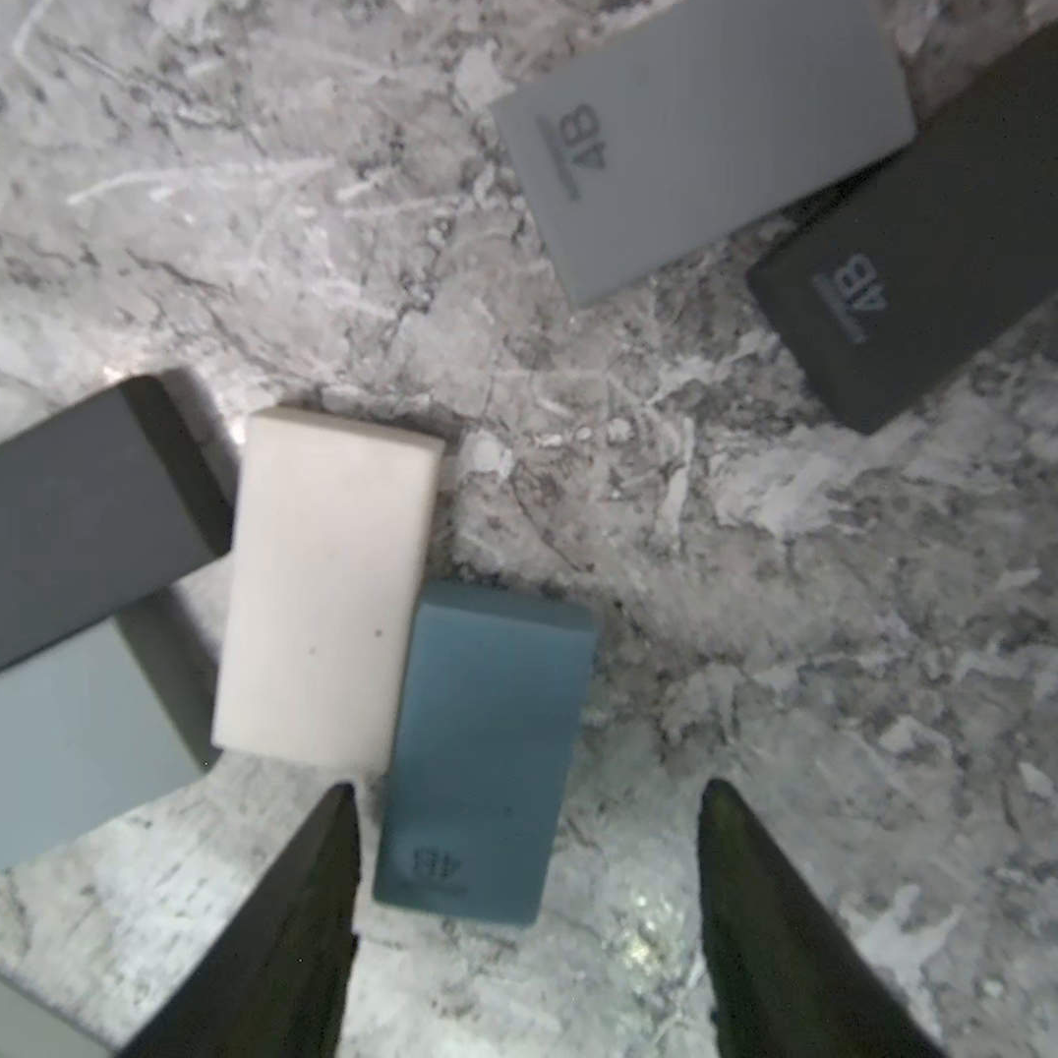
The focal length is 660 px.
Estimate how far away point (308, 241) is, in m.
0.090
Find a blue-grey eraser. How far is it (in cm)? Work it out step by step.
Position in the image: (499, 671)
Opposite edges: (459, 916), (511, 593)
Size in pixels = sqrt((511 - 459)**2 + (916 - 593)**2) = 327 px
True size ~ 4.5 cm
Depth = focal length * true size / size in pixels = 660 * 4.5 / 327 = 9.1 cm
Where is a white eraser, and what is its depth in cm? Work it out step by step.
Position in the image: (334, 478)
Opposite edges: (290, 759), (347, 420)
Size in pixels = sqrt((347 - 290)**2 + (759 - 420)**2) = 344 px
True size ~ 4.7 cm
Depth = focal length * true size / size in pixels = 660 * 4.7 / 344 = 9.0 cm
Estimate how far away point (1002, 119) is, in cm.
8.0
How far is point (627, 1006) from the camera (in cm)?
11.1
